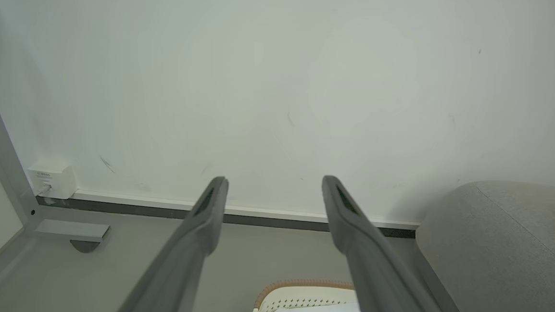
Pixel x=47, y=145 has a depth from the camera of 570 millimetres.
Measured from the camera, the closer of pixel x=530, y=143 and pixel x=116, y=262 is pixel x=116, y=262.
Measured in 3D, the distance from pixel x=410, y=238 to pixel x=47, y=145 is 1135 millimetres.
The estimated depth of pixel x=77, y=0 from the camera is 432 millimetres.
